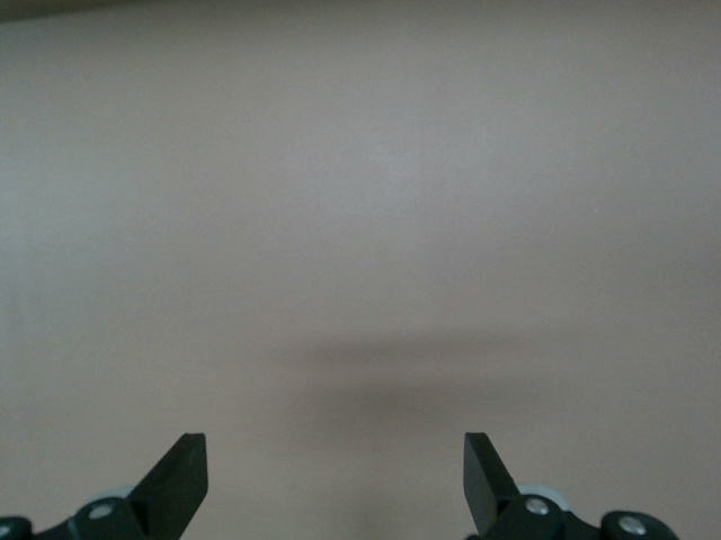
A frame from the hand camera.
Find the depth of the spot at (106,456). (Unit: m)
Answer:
Approximately 0.624 meters.
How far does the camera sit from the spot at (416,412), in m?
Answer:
Approximately 0.592 meters.
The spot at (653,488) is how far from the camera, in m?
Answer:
Approximately 0.572 meters.
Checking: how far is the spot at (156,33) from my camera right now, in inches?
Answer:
Approximately 22.6 inches.
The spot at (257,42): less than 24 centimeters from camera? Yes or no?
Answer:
No.
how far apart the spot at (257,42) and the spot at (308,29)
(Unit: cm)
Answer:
Approximately 6.8 centimeters.
